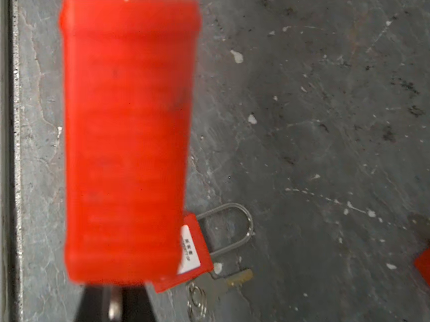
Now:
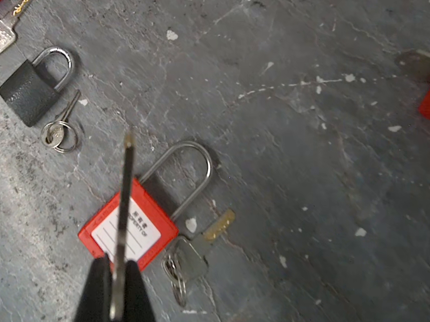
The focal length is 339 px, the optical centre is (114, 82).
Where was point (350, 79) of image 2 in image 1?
[371, 214]
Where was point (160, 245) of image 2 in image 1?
[197, 272]
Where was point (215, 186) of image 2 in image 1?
[246, 247]
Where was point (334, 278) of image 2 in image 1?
out of view
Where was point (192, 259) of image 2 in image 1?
[210, 294]
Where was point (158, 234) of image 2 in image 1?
[198, 264]
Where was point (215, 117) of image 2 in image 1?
[262, 195]
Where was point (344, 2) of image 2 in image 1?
[386, 156]
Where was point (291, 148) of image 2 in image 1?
[311, 245]
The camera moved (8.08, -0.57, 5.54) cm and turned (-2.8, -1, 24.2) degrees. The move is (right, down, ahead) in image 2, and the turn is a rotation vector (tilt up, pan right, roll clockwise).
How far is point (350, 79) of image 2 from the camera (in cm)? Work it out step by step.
Match in image 1: (371, 214)
Lens distortion: small, but non-square pixels can throw off triangulation
Estimated depth ≈ 21.0 cm
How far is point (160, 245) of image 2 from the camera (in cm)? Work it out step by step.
Match in image 1: (197, 272)
Lens distortion: small, but non-square pixels can throw off triangulation
Estimated depth ≈ 18.7 cm
